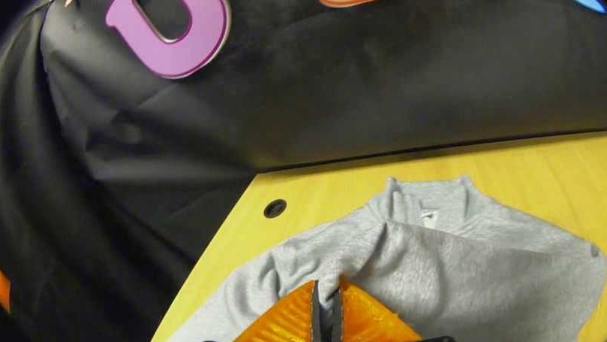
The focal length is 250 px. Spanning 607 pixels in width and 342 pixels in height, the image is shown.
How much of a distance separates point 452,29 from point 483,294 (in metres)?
0.39

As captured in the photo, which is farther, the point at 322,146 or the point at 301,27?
the point at 322,146

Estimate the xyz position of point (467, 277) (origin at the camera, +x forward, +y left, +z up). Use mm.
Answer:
(142, -131, -97)

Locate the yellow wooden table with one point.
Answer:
[560, 167]

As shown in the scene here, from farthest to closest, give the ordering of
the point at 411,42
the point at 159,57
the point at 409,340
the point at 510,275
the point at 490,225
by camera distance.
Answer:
1. the point at 159,57
2. the point at 411,42
3. the point at 490,225
4. the point at 510,275
5. the point at 409,340

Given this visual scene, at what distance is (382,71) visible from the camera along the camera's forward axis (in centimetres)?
34.4

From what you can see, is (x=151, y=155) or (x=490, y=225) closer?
(x=490, y=225)

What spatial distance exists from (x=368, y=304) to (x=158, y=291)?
0.95 metres

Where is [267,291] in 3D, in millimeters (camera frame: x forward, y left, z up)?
(316, 57, -202)

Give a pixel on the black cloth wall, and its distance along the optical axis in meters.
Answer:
(365, 92), 0.380 meters

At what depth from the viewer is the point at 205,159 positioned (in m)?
0.57

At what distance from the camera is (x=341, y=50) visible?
1.095 ft

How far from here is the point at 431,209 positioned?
1.076 feet

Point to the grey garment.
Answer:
(440, 272)

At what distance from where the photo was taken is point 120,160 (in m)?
0.52

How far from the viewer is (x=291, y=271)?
33.3cm

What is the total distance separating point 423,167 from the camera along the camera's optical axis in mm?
423

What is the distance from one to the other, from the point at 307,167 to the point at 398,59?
371mm

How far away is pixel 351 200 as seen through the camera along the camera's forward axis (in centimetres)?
44.8

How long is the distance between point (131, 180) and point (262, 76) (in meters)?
0.49
